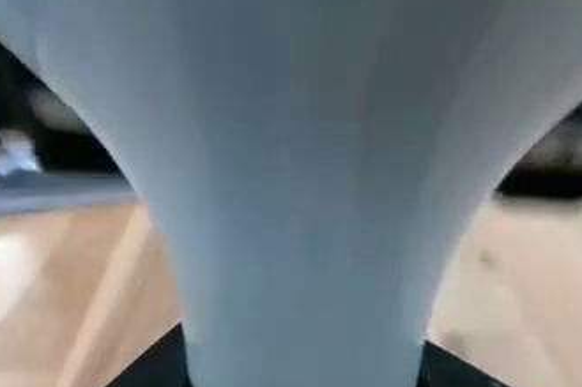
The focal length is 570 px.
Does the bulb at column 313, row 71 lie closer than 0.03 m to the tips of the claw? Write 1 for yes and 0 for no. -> 0
